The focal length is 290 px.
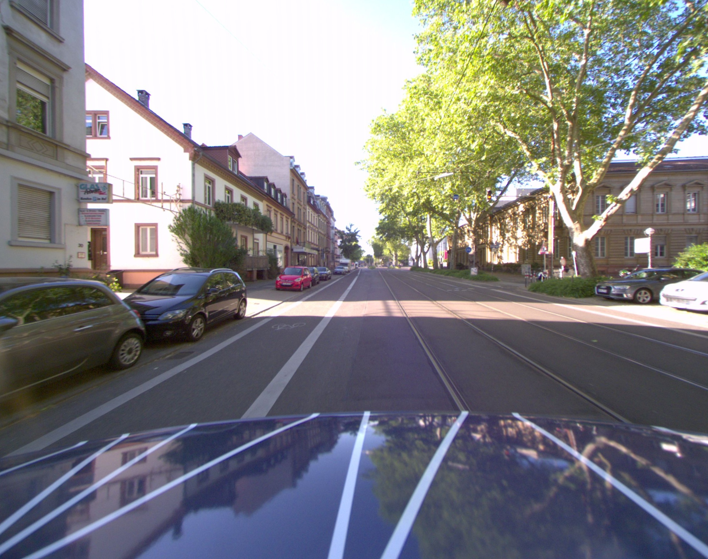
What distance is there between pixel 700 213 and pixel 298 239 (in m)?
44.6

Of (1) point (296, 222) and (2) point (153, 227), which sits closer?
(2) point (153, 227)

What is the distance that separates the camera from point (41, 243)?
32.0ft

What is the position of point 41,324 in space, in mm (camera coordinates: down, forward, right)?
(688, 4793, -4843)

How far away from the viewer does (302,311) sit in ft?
36.8

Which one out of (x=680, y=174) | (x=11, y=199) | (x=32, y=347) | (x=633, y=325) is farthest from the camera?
(x=680, y=174)

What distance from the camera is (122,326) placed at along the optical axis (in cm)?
493

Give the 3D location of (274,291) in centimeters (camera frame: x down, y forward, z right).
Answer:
(69, 1824, -485)

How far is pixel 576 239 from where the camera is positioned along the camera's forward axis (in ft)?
46.3

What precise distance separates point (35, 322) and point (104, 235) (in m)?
17.4

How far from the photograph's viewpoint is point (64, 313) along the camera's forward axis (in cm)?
413

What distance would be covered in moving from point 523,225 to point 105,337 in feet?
150

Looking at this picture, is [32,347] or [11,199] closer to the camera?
[32,347]

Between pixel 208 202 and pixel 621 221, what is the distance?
36.9m

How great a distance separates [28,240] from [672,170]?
1777 inches

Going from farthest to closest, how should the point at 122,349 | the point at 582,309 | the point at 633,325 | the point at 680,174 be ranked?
the point at 680,174, the point at 582,309, the point at 633,325, the point at 122,349

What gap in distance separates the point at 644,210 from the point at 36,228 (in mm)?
42543

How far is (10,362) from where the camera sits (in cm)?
341

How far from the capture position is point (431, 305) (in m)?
11.5

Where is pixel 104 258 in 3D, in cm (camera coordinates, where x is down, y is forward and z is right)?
(-131, 1836, -1507)

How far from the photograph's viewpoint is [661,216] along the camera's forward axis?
1042 inches

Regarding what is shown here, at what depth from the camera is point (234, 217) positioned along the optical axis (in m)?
19.8

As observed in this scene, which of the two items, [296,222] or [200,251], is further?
[296,222]
